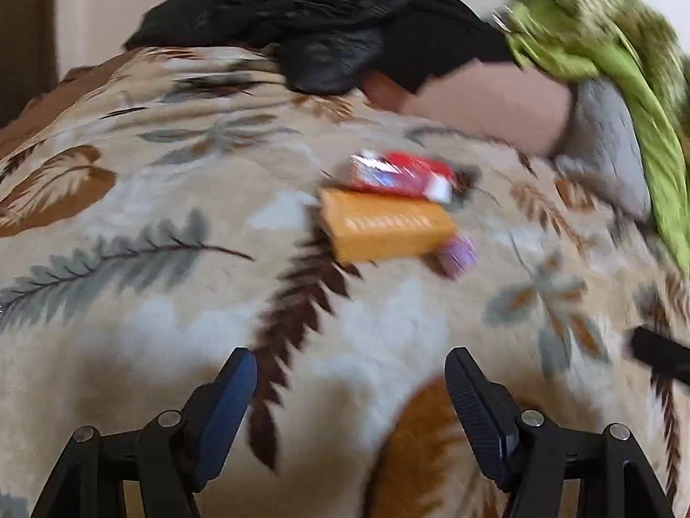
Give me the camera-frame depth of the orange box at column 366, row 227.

Its depth is about 22.4 cm.

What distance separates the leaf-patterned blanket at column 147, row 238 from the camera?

It's 18.4 cm away.

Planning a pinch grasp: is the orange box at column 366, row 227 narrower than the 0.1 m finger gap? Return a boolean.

True

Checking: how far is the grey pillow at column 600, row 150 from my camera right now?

Estimated at 47.9 cm.

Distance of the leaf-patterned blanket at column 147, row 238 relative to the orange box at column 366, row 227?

approx 15.2 cm

